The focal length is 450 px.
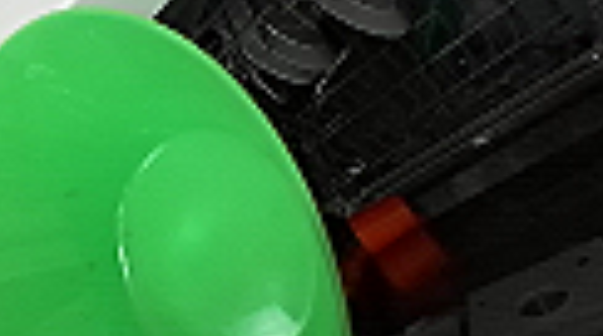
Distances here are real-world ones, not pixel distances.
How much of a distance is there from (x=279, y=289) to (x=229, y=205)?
0.133 ft

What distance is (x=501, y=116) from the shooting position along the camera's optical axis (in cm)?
66.8

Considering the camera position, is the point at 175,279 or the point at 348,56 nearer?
the point at 175,279

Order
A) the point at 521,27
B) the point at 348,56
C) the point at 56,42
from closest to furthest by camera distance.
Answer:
the point at 56,42, the point at 521,27, the point at 348,56

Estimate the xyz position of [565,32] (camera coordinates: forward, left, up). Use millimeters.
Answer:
(620, -347, 179)

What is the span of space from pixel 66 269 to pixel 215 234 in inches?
2.90

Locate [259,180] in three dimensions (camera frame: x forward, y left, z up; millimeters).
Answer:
(182, 17, -5)

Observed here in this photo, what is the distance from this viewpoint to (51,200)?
0.641 ft

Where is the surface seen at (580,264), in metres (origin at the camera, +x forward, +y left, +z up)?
(0.298, -0.177, -0.062)

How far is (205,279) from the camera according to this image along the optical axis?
0.194m

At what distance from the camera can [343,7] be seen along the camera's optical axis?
60.7 centimetres

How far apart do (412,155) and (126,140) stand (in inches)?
25.82

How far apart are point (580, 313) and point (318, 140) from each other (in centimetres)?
60.4

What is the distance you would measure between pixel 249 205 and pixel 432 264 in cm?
41.3

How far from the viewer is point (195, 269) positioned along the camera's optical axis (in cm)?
19.7

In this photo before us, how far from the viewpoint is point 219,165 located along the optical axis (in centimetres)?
18.9

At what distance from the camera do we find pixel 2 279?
7.43 inches

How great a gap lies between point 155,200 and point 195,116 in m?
0.053

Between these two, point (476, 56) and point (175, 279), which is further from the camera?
point (476, 56)

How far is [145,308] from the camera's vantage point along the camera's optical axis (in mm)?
204

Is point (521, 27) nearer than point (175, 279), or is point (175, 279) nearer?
point (175, 279)

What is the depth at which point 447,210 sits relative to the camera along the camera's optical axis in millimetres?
645

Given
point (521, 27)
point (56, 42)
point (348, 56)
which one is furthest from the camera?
point (348, 56)
